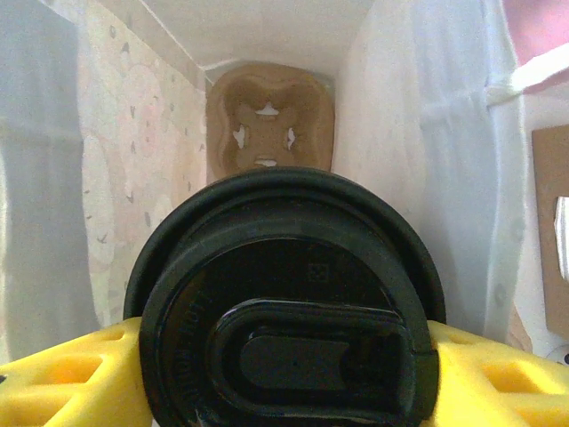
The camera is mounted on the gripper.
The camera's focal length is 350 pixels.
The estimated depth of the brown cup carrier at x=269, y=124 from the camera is 30 cm.
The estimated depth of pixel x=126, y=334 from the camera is 8 cm.
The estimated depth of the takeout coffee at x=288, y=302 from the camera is 8 cm.
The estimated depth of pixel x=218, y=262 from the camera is 8 cm.
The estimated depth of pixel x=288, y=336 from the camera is 8 cm.
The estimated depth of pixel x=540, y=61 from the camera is 27 cm.
